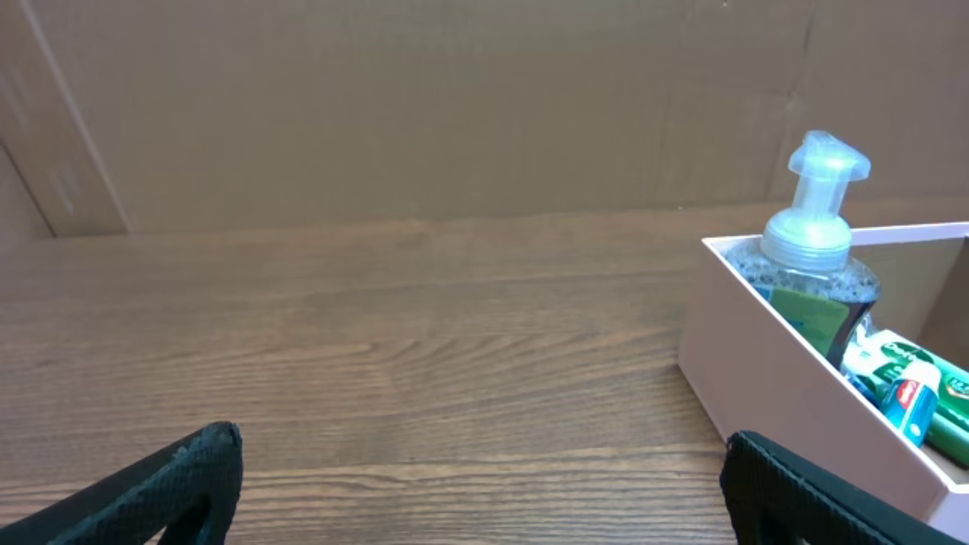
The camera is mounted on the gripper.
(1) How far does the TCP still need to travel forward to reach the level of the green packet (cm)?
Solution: The green packet: 19.1 cm.
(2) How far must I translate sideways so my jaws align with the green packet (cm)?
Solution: 25.6 cm to the right, approximately.
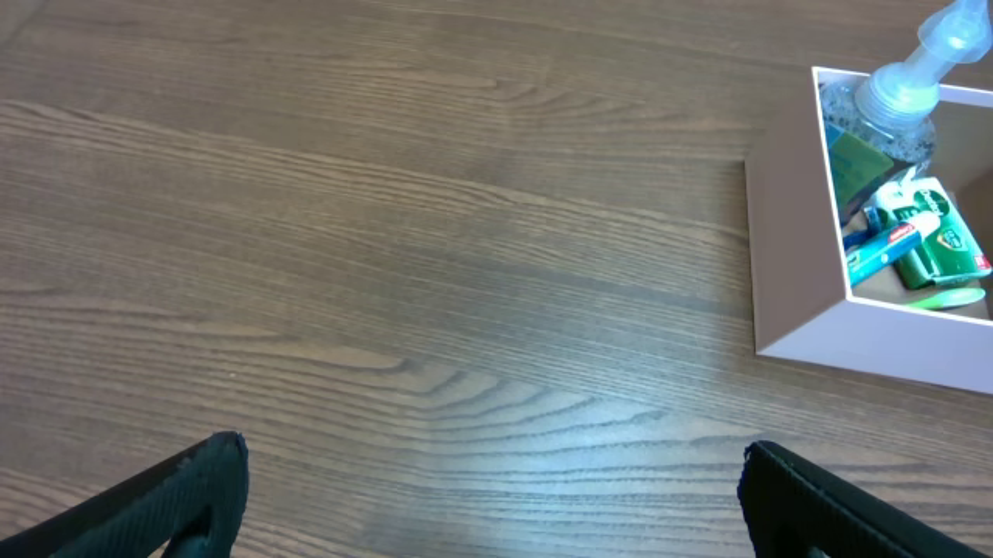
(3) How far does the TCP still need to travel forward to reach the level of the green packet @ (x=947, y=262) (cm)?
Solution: The green packet @ (x=947, y=262): 27.3 cm.
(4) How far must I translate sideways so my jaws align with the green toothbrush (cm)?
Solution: 34.1 cm to the right, approximately.
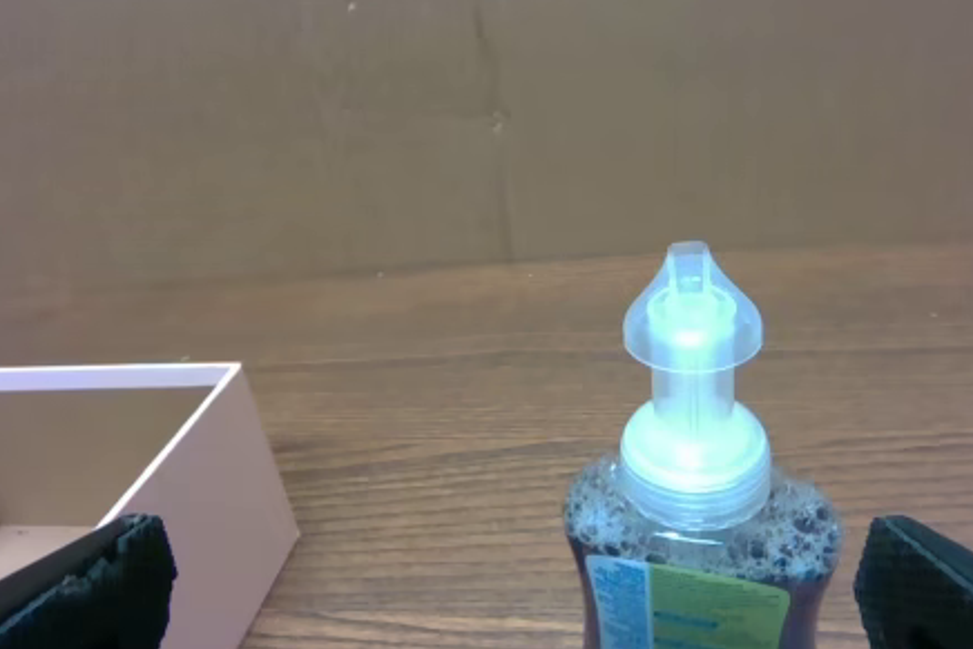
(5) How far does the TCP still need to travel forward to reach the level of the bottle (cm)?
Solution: The bottle: 7.3 cm.
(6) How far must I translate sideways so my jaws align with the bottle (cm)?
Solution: 5.1 cm to the right, approximately.
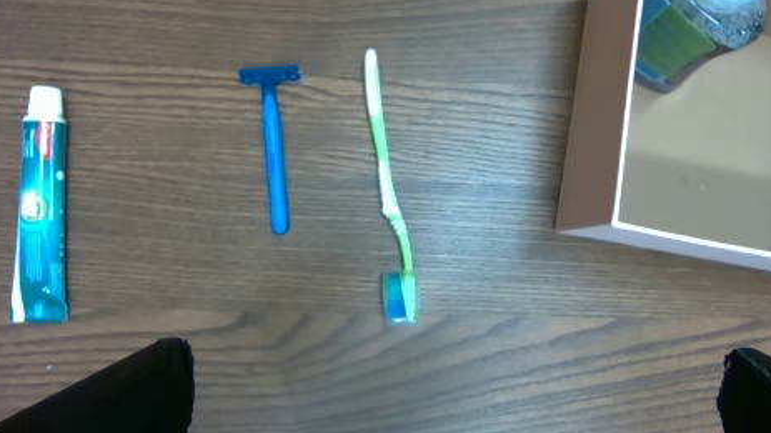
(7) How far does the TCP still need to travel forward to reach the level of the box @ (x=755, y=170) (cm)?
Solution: The box: 30.0 cm.
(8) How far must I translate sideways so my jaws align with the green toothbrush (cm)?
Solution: 4.1 cm to the left, approximately.
